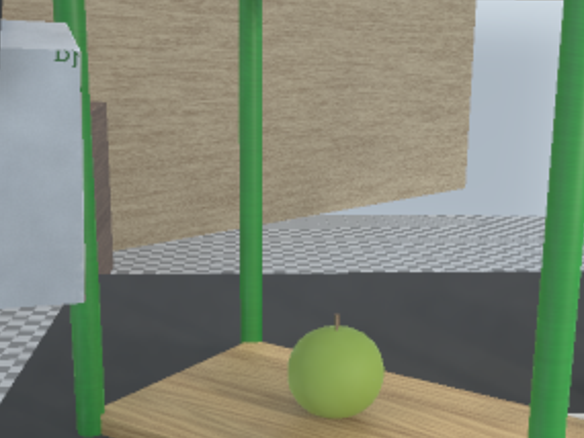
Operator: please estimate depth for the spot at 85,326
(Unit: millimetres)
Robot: about 569 mm
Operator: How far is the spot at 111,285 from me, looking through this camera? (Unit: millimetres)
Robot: about 931 mm
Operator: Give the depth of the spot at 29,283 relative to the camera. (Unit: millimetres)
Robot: about 448 mm
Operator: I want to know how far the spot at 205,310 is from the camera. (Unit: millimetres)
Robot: about 851 mm
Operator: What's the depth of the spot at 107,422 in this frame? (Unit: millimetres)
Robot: about 583 mm
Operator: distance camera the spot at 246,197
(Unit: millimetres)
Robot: about 694 mm
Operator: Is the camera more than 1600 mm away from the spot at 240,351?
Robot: no
